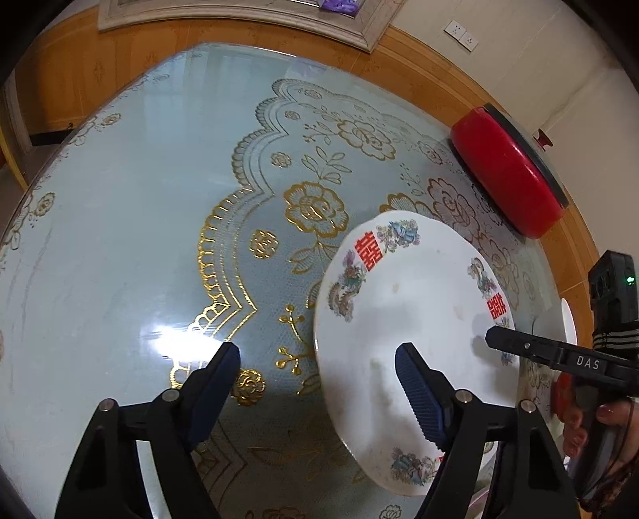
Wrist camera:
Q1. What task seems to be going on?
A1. Picking up or placing a plate

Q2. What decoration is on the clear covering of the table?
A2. It has a gold floral pattern with scalloped, lace-like borders.

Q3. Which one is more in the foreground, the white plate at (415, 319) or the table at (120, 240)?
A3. table

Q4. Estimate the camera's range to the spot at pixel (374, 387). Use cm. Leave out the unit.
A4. 13

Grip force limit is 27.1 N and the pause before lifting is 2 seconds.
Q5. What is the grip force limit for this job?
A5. 27.1 N

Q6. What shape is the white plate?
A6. The white plate is oval.

